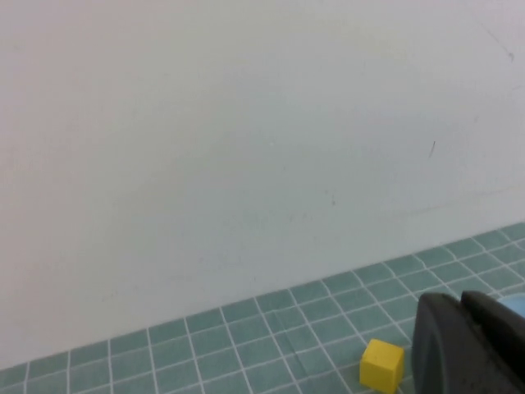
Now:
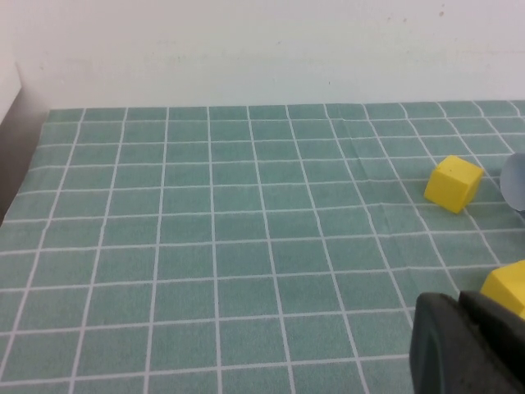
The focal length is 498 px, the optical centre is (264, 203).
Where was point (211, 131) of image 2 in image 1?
[153, 358]
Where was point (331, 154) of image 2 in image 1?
[270, 354]
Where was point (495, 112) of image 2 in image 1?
[404, 269]
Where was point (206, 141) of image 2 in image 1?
[150, 371]
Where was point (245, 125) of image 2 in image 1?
[185, 341]
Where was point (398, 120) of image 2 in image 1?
[322, 299]
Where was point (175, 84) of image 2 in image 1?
[112, 318]
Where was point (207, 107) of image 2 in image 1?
[147, 329]
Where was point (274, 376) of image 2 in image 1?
out of view
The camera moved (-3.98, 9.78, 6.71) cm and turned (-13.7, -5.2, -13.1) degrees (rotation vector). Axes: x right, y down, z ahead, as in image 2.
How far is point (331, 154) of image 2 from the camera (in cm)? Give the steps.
In image 1: (270, 354)
Lens distortion: small
Without the rotation = (270, 354) rotated by (13.7, 5.2, 13.1) degrees = (294, 234)
Disparity in y = 234 - 154 = 80 px
Pixels from centre = 234 - 203 = 31 px
Depth = (focal length * move down - pixels from centre * move ahead) / disparity = (498 * 9.78 - 31 * 6.71) / 80 = (4870.44 - 208.01) / 80 = 4662.43 / 80 = 58.3 cm
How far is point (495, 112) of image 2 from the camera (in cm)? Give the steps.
In image 1: (404, 269)
Lens distortion: small
Without the rotation = (404, 269) rotated by (13.7, 5.2, 13.1) degrees = (447, 186)
Disparity in y = 186 - 112 = 74 px
Pixels from centre = 186 - 203 = -17 px
Depth = (focal length * move down - pixels from centre * move ahead) / disparity = (498 * 9.78 - (-17) * 6.71) / 74 = (4870.44 - (-114.07)) / 74 = 4984.51 / 74 = 67.4 cm
